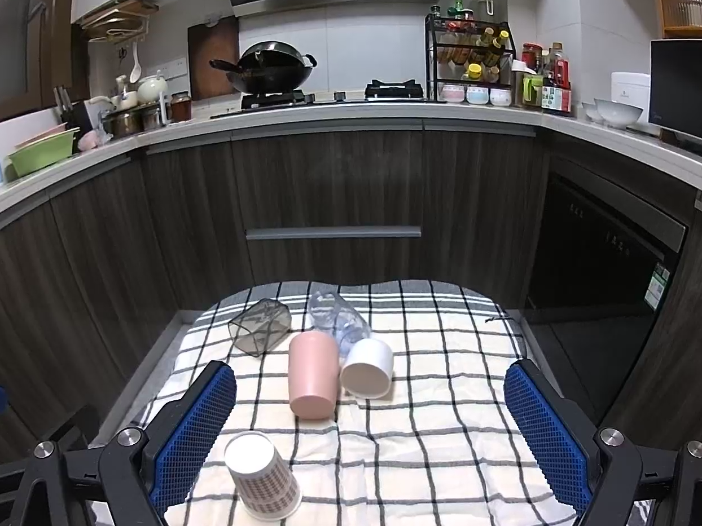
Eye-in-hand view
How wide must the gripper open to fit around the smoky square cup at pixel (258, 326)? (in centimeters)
7.8
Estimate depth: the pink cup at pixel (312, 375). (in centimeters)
41.7
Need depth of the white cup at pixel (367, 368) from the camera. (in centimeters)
42.7
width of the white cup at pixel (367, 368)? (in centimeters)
6.5
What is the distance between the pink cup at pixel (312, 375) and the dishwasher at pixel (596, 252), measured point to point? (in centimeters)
71.0
